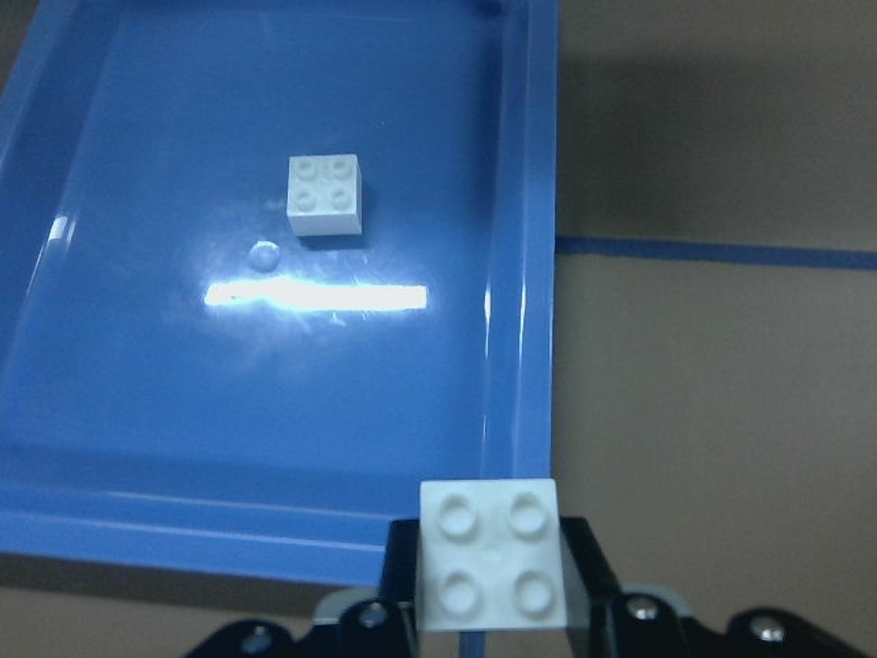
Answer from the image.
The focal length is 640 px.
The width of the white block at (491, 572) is 3.1 cm.
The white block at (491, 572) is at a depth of 14.0 cm.
